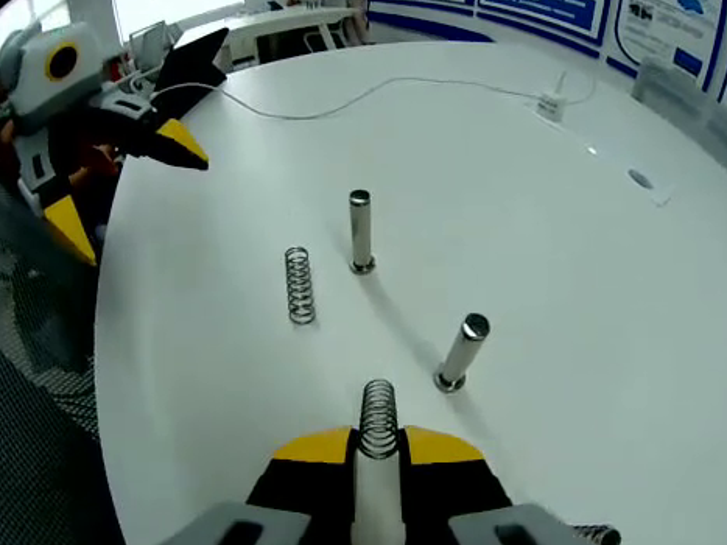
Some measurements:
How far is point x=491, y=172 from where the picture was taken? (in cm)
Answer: Point x=491, y=172 sits about 29.2 cm away.
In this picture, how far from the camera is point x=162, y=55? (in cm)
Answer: 173.5 cm, roughly.
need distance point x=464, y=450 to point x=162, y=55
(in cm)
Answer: roughly 283.3 cm
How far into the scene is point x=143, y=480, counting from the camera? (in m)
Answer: Point x=143, y=480 sits about 0.126 m away.
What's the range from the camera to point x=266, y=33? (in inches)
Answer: 59.7 in from the camera.
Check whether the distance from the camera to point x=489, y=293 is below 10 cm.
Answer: Nope
